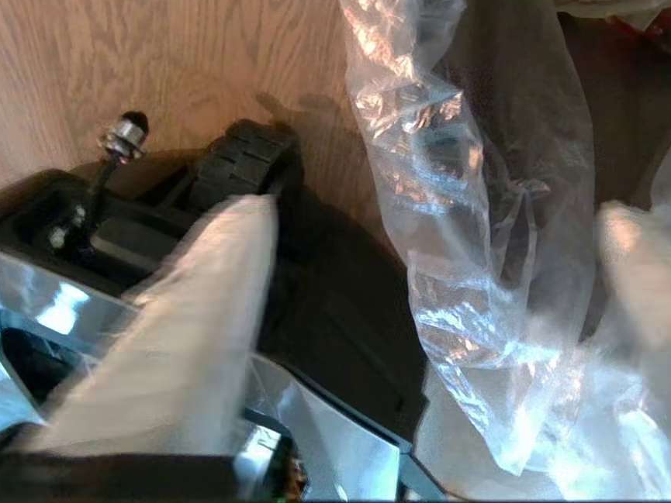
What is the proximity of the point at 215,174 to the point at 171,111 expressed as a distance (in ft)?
0.506

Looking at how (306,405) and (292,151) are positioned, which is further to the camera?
(292,151)

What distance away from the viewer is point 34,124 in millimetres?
667

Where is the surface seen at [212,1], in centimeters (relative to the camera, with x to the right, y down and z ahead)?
(-10.2, -21.1, 43.4)

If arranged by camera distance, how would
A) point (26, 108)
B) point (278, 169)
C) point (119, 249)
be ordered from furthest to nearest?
point (26, 108) → point (278, 169) → point (119, 249)

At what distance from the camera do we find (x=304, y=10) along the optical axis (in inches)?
16.08

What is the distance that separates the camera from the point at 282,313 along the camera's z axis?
36.7cm

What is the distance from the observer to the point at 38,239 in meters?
0.383

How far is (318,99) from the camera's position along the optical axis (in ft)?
1.522

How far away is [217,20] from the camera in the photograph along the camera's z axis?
1.464ft

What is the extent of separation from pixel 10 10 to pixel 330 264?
0.420 m

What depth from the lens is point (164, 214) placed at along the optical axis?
0.410 metres

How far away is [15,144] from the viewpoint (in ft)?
2.345

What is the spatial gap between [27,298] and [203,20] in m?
0.268

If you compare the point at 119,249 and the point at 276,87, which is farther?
the point at 276,87

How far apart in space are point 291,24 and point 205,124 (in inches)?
6.77

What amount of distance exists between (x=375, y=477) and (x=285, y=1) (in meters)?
0.413

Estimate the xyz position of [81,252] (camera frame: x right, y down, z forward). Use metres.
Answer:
(-0.182, 0.001, 0.384)

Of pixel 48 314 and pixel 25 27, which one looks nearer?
pixel 48 314

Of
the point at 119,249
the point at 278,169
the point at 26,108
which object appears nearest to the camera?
the point at 119,249

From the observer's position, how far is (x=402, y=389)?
1.450 ft

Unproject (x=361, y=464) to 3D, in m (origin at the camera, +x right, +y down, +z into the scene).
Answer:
(0.024, 0.185, 0.434)

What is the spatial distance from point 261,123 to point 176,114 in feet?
0.336
